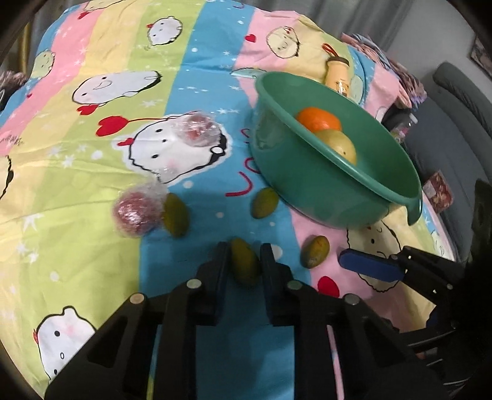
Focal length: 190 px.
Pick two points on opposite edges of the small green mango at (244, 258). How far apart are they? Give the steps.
Real size ≈ 2.9 cm
Endpoints: (244, 240), (246, 286)
Size in the image = √((246 − 244)² + (286 − 240)²) = 46 px
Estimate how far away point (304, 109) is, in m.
0.22
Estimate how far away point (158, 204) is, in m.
0.11
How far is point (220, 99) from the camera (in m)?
0.24
